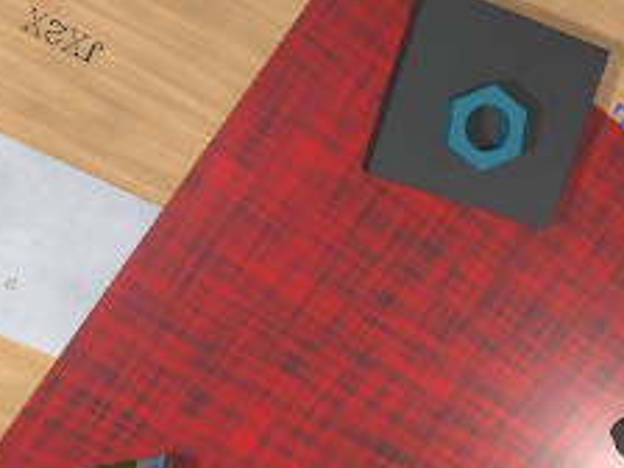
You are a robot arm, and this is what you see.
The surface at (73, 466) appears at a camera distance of 42 cm.
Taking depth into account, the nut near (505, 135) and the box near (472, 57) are 4 cm apart.
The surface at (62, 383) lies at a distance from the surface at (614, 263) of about 27 cm.
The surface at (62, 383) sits 41 cm from the camera.
